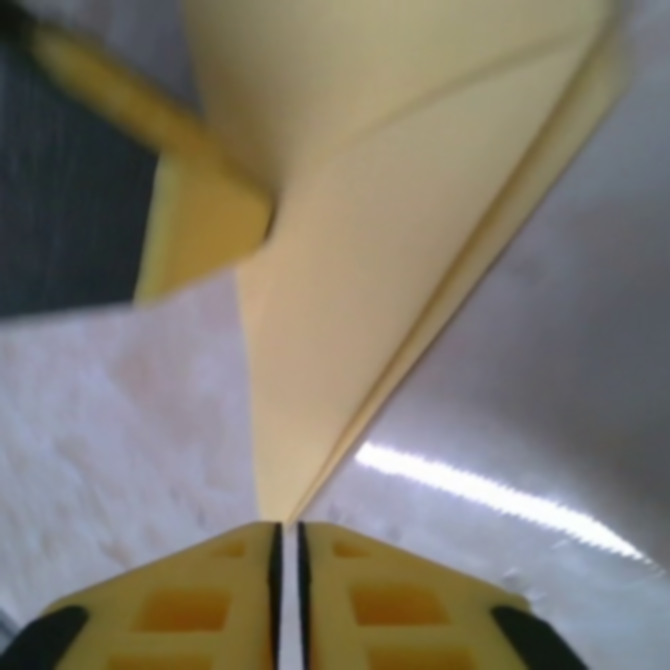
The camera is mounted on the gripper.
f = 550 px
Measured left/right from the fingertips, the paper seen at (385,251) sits 2.2 centimetres right.
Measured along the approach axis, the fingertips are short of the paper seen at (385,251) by 5.4 centimetres.
